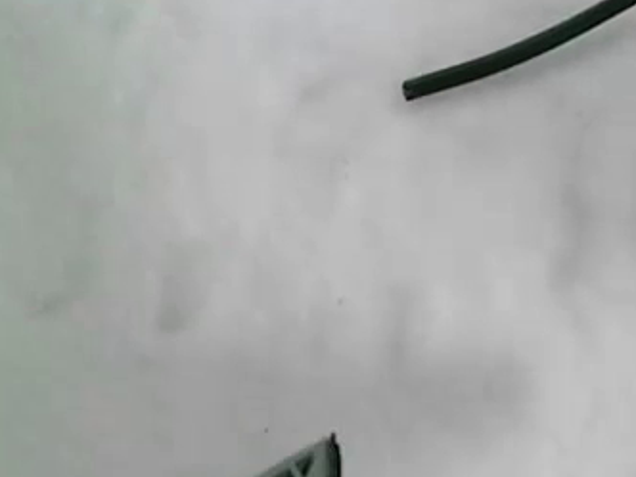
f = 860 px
Along the camera's viewing axis, point (138,236) is 7.0 inches out.
The depth of point (633,64) is 6.2 inches.
The distance from the camera to point (175,246) is 6.9 inches.
